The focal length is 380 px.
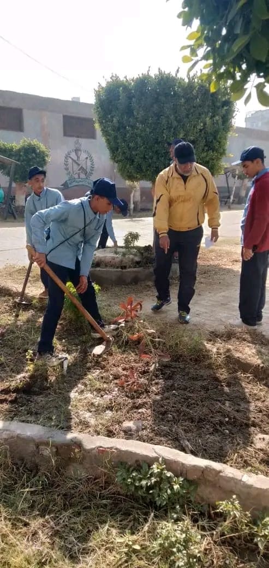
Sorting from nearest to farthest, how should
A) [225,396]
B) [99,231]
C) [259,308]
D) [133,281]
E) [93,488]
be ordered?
[93,488]
[225,396]
[99,231]
[259,308]
[133,281]

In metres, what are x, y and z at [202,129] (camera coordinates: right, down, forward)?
(1.14, -2.57, 6.41)

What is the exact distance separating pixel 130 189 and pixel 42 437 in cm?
2184

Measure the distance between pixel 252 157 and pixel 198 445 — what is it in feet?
8.38

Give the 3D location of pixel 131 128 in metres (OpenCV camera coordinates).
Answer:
(-0.05, -2.63, 6.49)

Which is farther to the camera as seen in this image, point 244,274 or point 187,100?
point 187,100

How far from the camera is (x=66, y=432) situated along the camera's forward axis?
7.18 feet

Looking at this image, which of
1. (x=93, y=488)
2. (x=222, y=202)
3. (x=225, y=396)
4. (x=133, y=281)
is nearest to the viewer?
(x=93, y=488)

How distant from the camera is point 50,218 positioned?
309 centimetres

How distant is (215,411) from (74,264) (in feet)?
5.26

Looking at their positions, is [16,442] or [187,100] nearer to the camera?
[16,442]

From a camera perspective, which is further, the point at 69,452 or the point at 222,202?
the point at 222,202

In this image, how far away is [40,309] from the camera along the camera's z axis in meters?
4.59

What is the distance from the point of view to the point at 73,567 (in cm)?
158

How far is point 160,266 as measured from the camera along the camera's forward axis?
4.14 metres

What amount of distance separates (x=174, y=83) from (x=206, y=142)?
1131 mm

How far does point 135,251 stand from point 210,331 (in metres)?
2.73

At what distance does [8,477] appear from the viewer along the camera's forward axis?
6.71 ft

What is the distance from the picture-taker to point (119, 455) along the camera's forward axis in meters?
2.00

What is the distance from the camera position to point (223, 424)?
243 cm

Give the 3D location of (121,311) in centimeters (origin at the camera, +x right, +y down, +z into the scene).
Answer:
(-15, 32, 439)

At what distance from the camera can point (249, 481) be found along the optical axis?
1.80 meters

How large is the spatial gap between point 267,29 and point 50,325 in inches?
95.5
